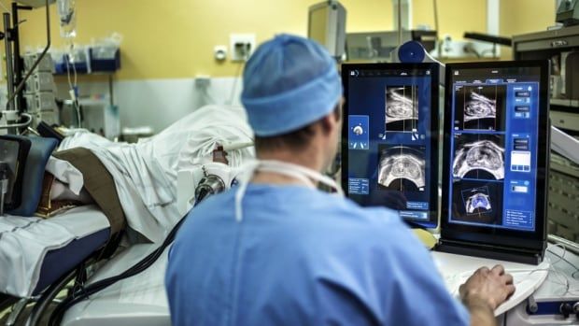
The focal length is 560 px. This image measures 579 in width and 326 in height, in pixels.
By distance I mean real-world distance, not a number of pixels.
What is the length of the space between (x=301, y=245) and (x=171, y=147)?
149 cm

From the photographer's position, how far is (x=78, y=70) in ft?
12.9

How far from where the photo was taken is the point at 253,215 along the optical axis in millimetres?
896

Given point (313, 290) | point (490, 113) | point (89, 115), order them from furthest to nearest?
point (89, 115) → point (490, 113) → point (313, 290)

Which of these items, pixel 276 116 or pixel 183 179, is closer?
pixel 276 116

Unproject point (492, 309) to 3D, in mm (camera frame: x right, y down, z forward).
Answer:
(453, 327, 1258)

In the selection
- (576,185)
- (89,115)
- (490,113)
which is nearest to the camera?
(490,113)

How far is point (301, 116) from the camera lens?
2.95ft

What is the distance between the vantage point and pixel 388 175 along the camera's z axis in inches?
66.2

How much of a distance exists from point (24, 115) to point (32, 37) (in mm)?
2034

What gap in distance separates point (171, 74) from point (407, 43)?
9.51 feet

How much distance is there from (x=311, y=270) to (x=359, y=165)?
0.90 m

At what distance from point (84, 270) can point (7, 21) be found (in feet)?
3.63

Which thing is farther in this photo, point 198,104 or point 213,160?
point 198,104

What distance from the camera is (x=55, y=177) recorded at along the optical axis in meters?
1.75

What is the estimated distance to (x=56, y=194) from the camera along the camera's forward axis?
5.79ft

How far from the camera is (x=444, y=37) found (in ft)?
13.8

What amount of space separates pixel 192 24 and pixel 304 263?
3.66 meters

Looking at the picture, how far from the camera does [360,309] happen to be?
2.79ft

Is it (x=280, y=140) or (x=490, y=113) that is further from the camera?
(x=490, y=113)

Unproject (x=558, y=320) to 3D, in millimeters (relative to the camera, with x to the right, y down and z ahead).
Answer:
(671, 393, 1404)

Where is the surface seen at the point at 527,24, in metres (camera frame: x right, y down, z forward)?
(1.52, -0.88, 3.60)

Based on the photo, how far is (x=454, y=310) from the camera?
927mm
